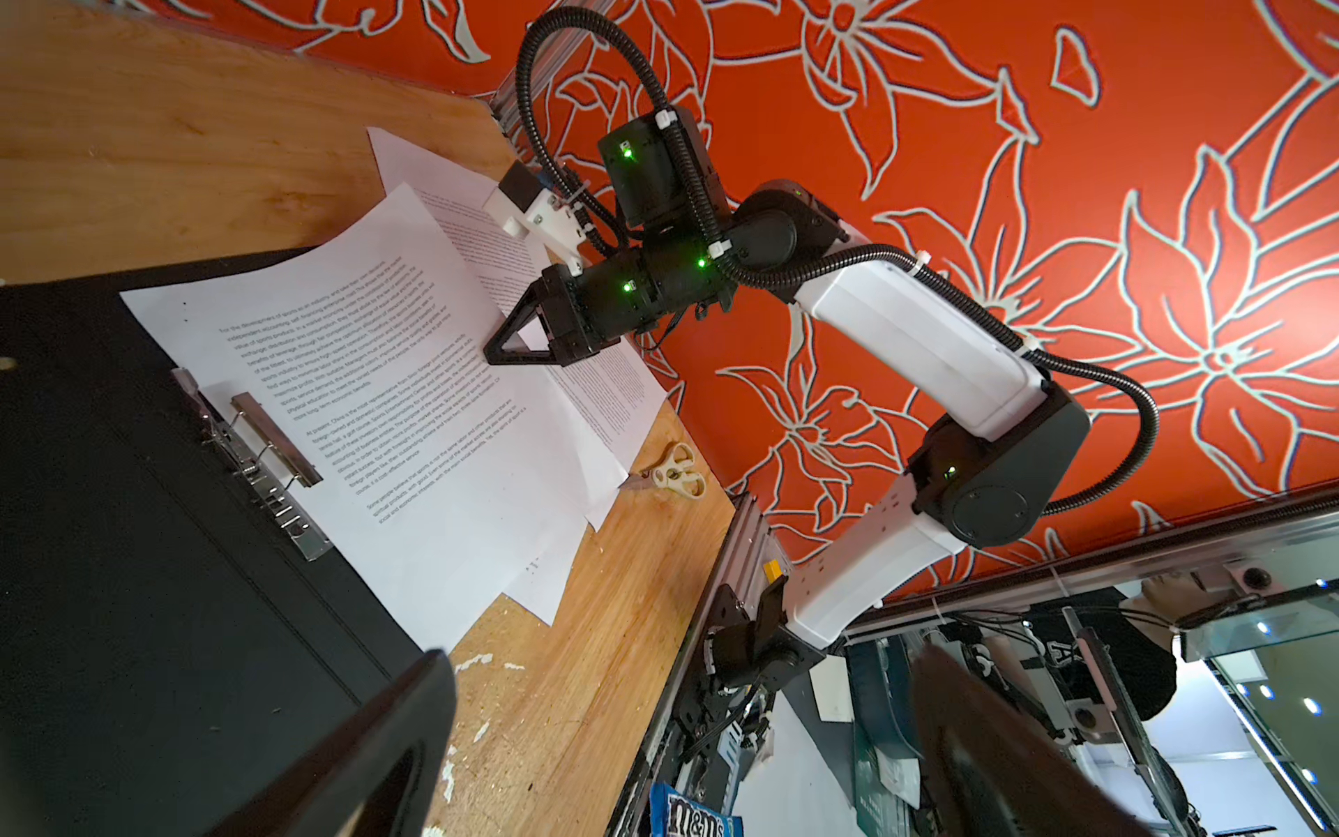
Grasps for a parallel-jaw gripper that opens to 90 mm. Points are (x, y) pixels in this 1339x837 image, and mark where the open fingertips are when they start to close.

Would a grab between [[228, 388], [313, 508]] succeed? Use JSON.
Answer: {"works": true}

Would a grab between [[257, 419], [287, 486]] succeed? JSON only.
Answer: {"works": false, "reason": "too_narrow"}

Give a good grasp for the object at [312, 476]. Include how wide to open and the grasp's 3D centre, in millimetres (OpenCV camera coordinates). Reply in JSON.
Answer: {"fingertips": [[243, 463], [294, 437]], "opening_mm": 32, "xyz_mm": [-271, 29, 309]}

